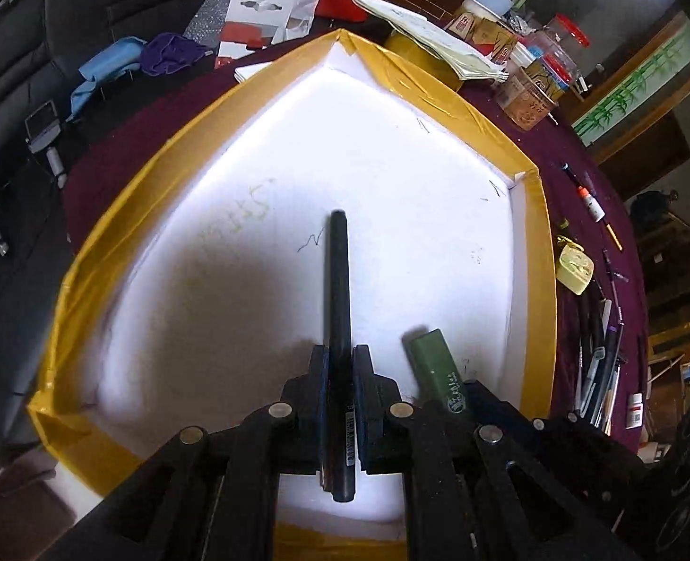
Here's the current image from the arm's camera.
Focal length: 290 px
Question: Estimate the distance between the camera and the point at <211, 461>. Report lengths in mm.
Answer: 63 millimeters.

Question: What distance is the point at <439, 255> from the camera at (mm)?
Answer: 177 millimeters.

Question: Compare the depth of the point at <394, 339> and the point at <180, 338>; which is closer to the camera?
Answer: The point at <180, 338>.

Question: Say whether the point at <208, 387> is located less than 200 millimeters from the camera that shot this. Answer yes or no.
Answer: Yes.

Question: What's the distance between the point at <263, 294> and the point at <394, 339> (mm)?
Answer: 68 millimeters.

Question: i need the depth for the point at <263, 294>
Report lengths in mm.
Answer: 127 millimeters.

